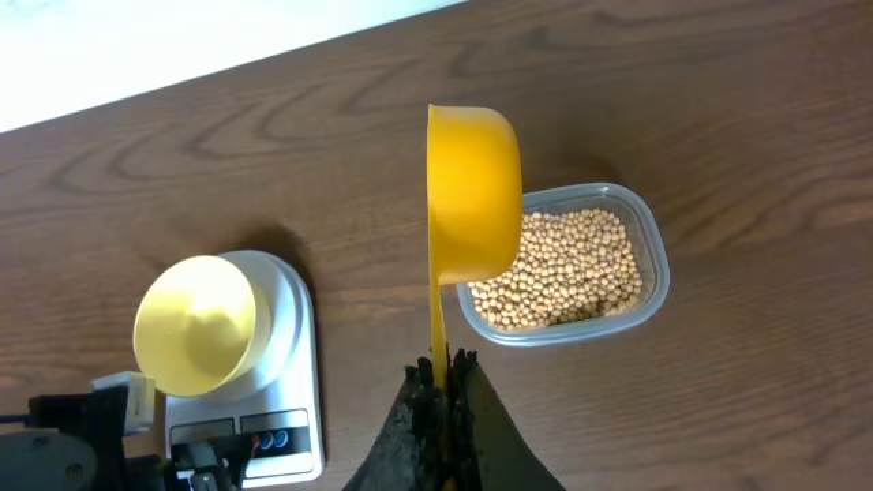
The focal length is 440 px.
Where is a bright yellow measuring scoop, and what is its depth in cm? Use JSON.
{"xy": [474, 162], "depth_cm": 10.7}
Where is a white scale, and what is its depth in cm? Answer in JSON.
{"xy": [262, 404], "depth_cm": 40.7}
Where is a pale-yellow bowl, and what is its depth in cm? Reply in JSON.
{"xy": [201, 328], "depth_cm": 41.7}
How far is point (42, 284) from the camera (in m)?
0.521
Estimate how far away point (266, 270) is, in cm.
42.6
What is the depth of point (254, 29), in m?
0.519
